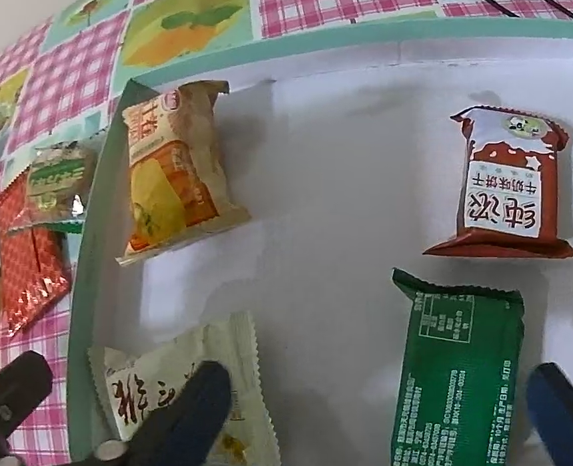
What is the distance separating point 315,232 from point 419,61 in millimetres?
119

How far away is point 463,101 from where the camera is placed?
197mm

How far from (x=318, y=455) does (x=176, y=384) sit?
6.4 cm

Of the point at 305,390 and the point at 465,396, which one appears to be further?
the point at 305,390

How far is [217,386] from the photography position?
0.102m

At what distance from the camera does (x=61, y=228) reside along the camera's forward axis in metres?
0.219

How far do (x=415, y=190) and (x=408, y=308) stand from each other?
0.056 meters

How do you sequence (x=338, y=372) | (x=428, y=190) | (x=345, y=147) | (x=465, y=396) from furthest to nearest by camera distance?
(x=345, y=147) > (x=428, y=190) > (x=338, y=372) > (x=465, y=396)

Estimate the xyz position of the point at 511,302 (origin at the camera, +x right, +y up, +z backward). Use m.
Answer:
(0.081, -0.025, -0.131)

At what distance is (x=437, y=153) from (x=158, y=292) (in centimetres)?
15.4

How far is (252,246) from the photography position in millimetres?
194

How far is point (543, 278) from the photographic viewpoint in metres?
0.150

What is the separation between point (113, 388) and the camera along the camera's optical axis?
0.162 metres

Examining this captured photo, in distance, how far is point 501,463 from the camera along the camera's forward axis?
4.22 inches

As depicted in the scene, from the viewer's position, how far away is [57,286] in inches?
8.57

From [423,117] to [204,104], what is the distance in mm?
115

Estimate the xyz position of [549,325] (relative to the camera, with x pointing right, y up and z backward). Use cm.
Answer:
(10.8, -3.9, -14.2)

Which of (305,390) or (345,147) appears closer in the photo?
(305,390)

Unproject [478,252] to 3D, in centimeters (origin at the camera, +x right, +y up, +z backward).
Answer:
(7.3, -0.7, -14.5)

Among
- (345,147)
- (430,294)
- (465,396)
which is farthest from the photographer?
(345,147)

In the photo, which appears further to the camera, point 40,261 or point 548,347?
point 40,261

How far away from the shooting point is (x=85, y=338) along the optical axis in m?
0.178

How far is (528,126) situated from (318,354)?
0.136 metres
